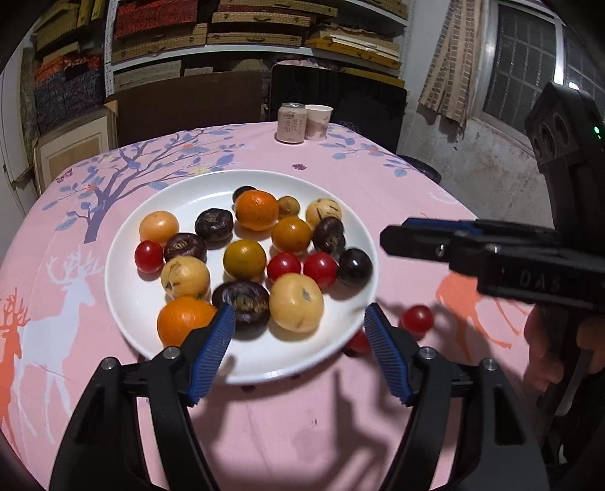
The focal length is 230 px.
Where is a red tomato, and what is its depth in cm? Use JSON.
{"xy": [320, 266], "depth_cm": 19.2}
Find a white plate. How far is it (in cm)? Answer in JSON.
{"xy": [269, 357], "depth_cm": 15.2}
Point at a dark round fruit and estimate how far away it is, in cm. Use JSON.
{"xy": [215, 222], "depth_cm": 21.7}
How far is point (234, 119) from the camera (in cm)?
112.0
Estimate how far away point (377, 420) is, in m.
0.129
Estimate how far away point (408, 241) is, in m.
0.118
